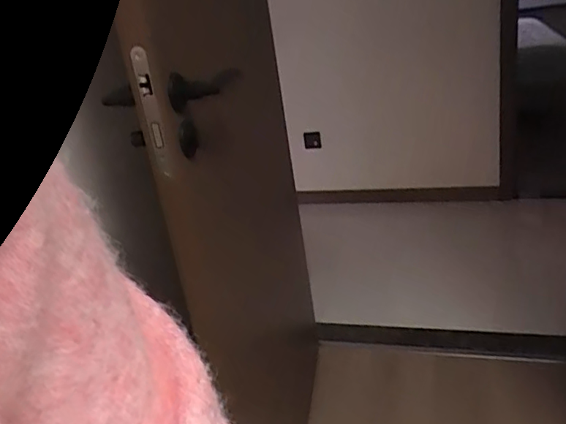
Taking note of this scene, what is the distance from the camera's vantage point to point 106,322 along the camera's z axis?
9.74 inches

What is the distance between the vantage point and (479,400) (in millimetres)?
1477

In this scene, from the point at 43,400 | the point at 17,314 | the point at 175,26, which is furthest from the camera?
the point at 175,26

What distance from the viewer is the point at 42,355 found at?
220 mm

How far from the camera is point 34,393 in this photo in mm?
221

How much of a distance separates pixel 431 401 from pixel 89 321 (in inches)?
56.87

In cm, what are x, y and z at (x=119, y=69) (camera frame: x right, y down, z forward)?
(-20.6, -18.0, 69.0)

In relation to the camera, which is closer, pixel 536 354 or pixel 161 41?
pixel 161 41

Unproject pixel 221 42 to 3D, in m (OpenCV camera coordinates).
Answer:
(-0.074, -0.207, 0.663)

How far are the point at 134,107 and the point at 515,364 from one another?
130.4 centimetres

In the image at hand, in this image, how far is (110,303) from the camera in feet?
0.827

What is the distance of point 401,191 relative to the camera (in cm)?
249.1

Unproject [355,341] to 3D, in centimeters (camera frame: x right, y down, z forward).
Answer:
(22.1, 39.8, 167.3)

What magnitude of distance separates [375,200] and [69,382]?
230.6 cm

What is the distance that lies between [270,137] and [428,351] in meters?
0.784

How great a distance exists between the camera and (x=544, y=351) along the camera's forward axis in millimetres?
1520

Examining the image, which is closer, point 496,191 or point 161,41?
point 161,41

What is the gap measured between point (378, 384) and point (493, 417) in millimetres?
313

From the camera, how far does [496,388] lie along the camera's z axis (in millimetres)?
1485

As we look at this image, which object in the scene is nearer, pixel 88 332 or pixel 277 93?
pixel 88 332

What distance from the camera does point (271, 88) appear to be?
143.5cm

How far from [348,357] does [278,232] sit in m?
0.441

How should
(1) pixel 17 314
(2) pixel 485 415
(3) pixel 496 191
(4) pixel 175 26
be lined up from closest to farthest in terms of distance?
(1) pixel 17 314, (4) pixel 175 26, (2) pixel 485 415, (3) pixel 496 191
